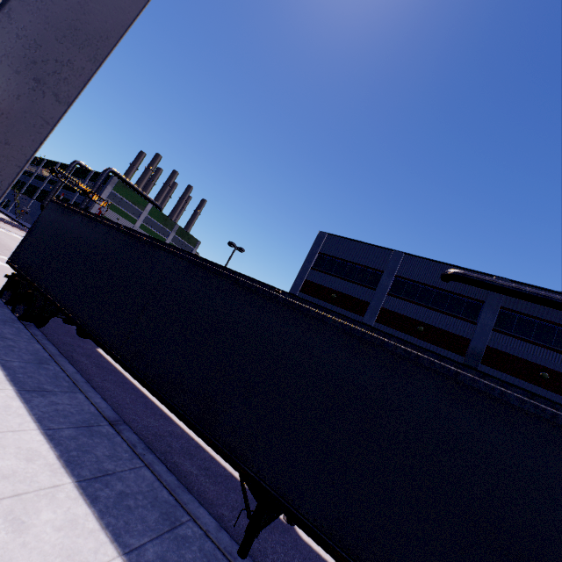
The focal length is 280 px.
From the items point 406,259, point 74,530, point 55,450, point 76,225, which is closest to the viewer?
point 74,530

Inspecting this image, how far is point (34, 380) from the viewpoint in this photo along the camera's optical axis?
5.72 metres

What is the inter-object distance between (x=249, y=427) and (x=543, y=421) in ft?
12.4

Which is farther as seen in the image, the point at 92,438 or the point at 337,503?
the point at 92,438

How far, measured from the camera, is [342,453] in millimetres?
3832

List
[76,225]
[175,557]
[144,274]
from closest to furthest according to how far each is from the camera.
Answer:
1. [175,557]
2. [144,274]
3. [76,225]

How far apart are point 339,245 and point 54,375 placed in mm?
26002

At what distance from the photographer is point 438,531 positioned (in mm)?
3188

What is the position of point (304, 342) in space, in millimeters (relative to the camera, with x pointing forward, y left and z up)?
(4625, -383, -1004)

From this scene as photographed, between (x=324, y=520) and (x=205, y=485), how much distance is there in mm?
3073

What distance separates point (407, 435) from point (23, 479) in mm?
4918

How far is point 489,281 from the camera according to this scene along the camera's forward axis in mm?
21359

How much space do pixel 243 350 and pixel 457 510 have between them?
350 centimetres

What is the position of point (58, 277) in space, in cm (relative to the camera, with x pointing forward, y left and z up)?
(830, 657, 12)

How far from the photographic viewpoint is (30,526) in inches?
121

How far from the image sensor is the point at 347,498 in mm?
3629

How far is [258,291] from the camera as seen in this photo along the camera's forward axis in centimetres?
533

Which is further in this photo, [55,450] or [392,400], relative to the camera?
[55,450]

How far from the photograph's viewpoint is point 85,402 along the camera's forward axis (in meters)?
5.86

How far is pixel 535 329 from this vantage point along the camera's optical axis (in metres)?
20.4

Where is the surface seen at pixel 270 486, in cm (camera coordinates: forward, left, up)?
(403, 16, -294)

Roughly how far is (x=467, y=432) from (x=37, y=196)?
272 feet

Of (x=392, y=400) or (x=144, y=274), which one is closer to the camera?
(x=392, y=400)
